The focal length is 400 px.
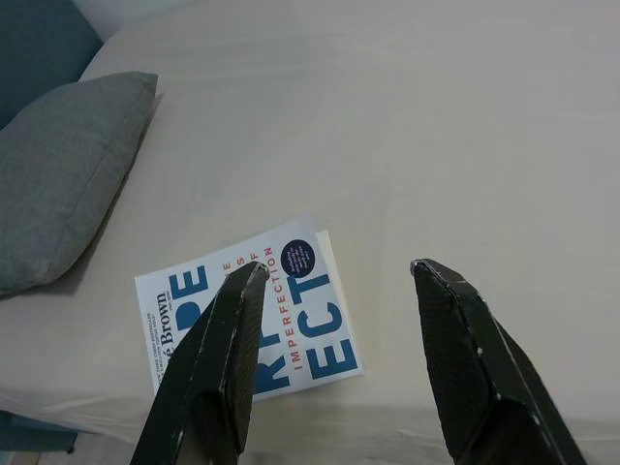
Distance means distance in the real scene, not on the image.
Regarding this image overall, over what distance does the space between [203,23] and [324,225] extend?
609mm

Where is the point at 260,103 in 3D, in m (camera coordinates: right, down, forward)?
(-0.076, -0.195, 0.589)

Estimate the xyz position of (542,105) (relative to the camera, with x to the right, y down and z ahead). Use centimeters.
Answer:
(27.5, -15.1, 45.7)

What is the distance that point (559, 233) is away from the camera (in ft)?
1.186

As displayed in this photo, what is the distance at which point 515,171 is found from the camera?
0.410 m

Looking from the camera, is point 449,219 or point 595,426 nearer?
point 595,426

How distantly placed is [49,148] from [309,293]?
42.5cm

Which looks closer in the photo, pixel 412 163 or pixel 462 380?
pixel 462 380

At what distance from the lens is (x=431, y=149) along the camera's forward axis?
1.484ft

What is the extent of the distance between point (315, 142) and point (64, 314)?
383 millimetres

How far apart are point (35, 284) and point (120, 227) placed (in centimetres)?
12.4

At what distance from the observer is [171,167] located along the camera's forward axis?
1.845 ft

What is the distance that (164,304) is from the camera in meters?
0.394

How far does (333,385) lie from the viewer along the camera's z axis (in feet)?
1.100

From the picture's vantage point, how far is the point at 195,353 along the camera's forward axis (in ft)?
0.239

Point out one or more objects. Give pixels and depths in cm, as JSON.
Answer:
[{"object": "white book", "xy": [302, 334], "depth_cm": 34.6}]

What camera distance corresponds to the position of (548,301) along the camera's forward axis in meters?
0.331

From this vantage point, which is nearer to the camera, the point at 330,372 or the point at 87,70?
the point at 330,372
